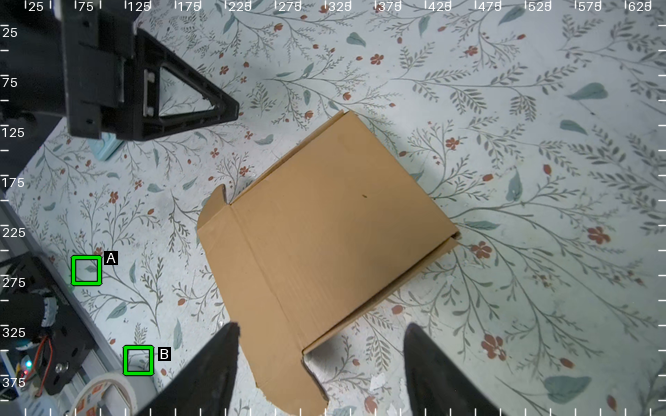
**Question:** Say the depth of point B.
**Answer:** 279 mm

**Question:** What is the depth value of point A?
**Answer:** 336 mm

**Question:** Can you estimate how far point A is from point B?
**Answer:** 158 mm

